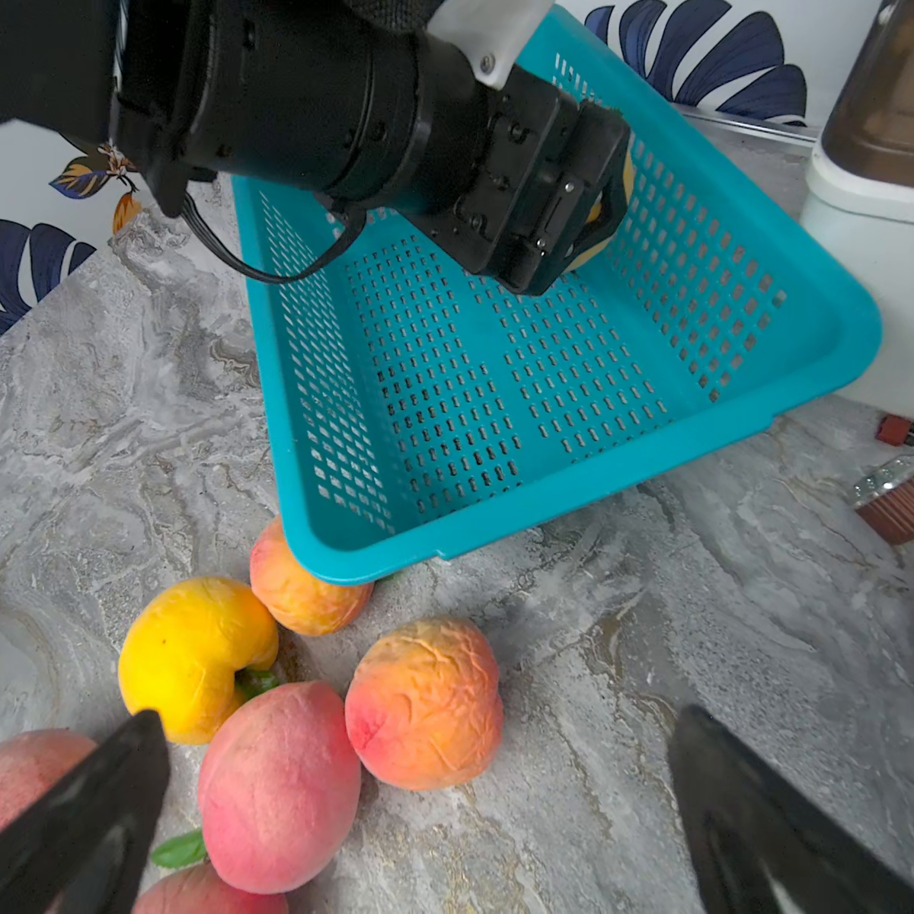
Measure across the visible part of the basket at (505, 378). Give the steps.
Physical size: about 27.3 cm
Edge pixels: (296, 552), (735, 167)
Size in the image = sqrt((735 - 296)^2 + (552 - 167)^2) = 584 px
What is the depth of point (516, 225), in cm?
20.8
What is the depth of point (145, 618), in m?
0.27
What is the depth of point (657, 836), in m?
0.23
